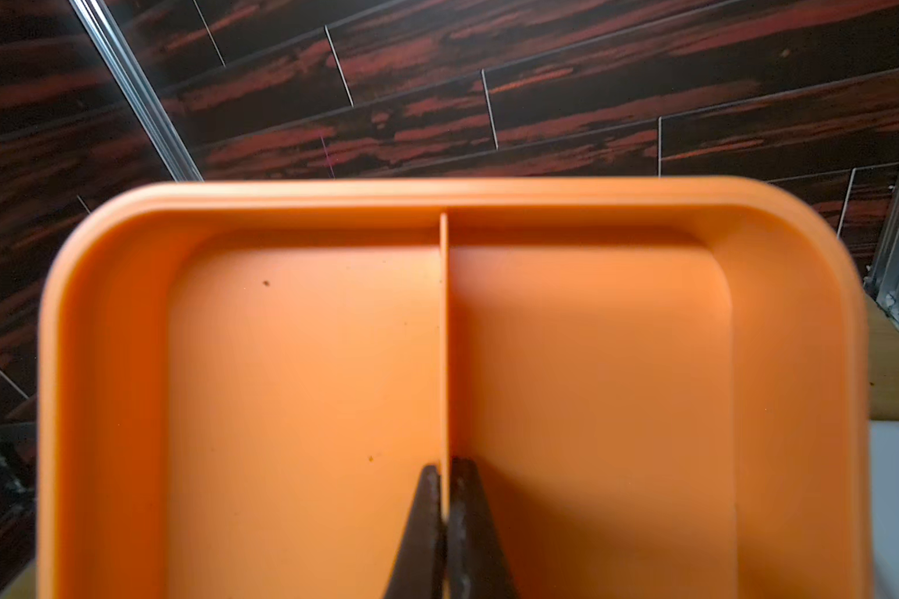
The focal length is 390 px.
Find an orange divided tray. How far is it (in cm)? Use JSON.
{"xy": [610, 336], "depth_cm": 10.3}
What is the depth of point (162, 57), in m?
0.722
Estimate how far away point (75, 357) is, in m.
0.085
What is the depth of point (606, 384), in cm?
10.4
